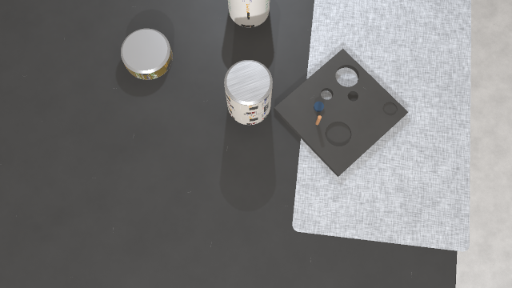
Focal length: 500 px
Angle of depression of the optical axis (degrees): 75 deg
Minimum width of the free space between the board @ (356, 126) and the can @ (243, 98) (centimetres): 0.6 cm
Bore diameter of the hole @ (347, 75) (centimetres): 4.1 cm
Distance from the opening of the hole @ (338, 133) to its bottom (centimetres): 0.6 cm
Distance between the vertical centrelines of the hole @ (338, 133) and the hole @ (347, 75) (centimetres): 10.7 cm
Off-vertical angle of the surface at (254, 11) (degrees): 0 deg
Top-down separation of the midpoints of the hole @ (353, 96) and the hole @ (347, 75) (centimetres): 3.8 cm
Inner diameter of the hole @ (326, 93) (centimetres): 2.1 cm
